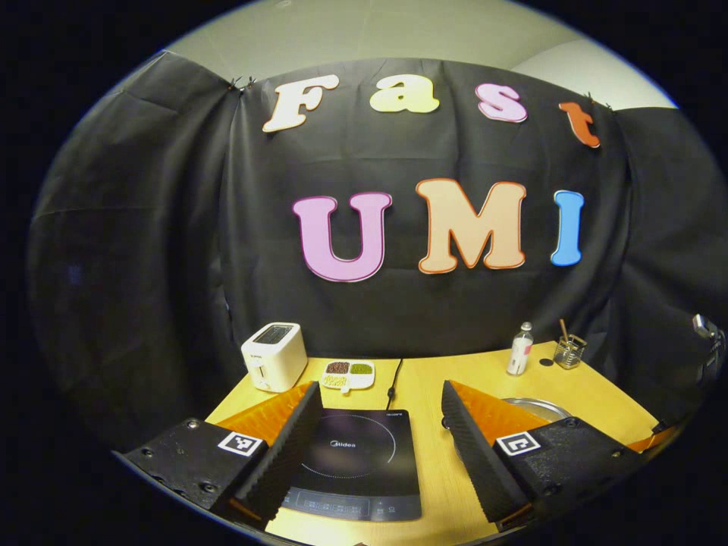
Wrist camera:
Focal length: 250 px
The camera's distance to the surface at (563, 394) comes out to 40.6 cm.
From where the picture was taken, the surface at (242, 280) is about 75.6 cm away.
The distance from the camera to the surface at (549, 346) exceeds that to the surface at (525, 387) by 17.3 cm.
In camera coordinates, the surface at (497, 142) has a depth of 58.3 cm.
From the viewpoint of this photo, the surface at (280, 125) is 65.1 cm away.
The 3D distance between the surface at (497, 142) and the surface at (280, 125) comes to 72.0 cm.
